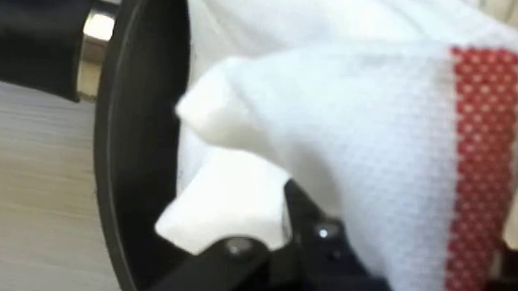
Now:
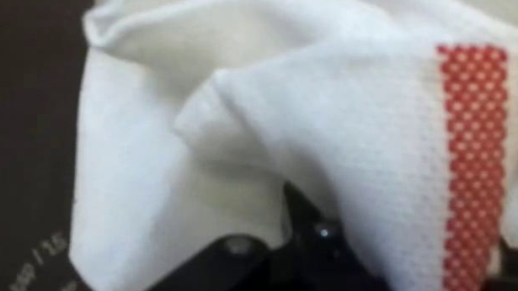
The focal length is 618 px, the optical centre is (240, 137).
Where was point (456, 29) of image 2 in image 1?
moved
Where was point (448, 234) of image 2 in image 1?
moved
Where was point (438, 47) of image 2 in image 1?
moved
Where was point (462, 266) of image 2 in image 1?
on the gripper
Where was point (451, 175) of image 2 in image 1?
moved
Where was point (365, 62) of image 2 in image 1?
moved
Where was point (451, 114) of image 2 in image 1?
moved
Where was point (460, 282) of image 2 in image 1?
on the gripper
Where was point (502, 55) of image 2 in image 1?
moved
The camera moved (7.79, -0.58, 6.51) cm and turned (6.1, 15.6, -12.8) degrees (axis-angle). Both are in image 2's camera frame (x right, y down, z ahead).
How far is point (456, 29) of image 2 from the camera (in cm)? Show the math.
Match in image 1: it moved, so can't triangulate
Estimated depth ≈ 11.1 cm
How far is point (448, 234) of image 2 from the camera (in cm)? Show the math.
Match in image 1: it moved, so can't triangulate
Estimated depth ≈ 10.5 cm
